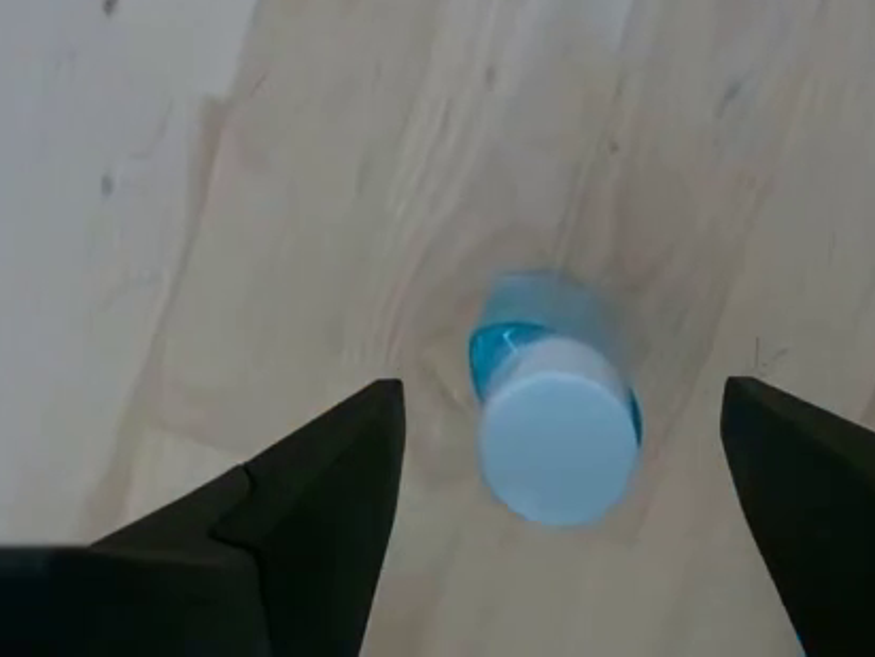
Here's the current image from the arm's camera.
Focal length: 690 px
1. How far is the white cap from where the fingertips are?
[A] 1.5 centimetres
[B] 2.7 centimetres
A
